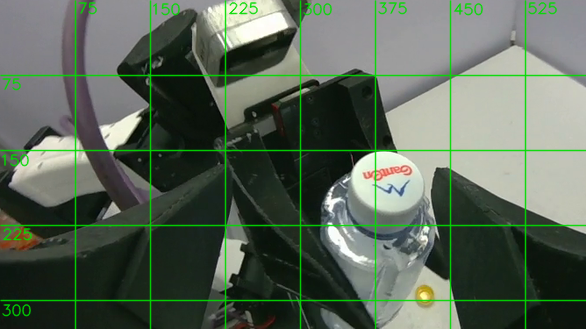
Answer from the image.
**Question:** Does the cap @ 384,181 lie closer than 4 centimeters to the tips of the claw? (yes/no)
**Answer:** yes

